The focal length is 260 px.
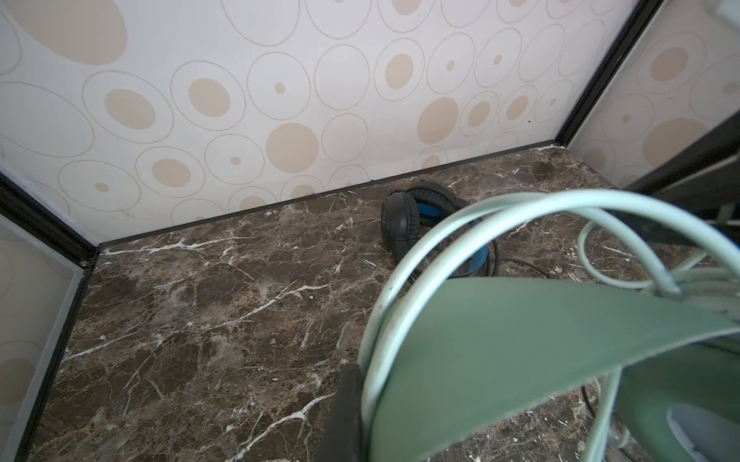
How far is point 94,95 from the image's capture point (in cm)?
36.8

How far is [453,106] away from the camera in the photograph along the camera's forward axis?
585 millimetres

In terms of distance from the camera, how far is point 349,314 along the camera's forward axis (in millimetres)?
419

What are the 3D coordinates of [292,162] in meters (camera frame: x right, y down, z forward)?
(-0.158, -0.136, 0.548)

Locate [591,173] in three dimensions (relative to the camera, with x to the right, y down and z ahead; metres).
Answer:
(0.561, -0.136, 0.646)

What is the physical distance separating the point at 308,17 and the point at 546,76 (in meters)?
0.56

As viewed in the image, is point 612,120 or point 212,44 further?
point 612,120

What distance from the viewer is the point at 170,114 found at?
41.5 centimetres

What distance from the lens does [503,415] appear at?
0.05m

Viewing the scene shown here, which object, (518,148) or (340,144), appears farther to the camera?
(518,148)

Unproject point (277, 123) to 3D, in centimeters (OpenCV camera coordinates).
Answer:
(-16.7, -18.8, 48.3)

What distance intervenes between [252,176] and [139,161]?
18.1cm

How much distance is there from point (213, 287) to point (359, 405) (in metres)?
0.46

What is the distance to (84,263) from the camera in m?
0.50

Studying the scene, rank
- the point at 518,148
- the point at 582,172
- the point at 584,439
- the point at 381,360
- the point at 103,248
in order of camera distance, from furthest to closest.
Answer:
the point at 518,148
the point at 582,172
the point at 103,248
the point at 584,439
the point at 381,360

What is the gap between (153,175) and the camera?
469 millimetres

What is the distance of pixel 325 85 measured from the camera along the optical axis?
465mm

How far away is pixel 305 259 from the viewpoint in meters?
0.48

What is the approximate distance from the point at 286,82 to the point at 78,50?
0.26m

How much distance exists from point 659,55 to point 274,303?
916mm

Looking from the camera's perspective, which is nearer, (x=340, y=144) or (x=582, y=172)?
(x=340, y=144)

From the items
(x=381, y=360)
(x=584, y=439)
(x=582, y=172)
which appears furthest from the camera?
(x=582, y=172)

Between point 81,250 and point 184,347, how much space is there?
12.57 inches
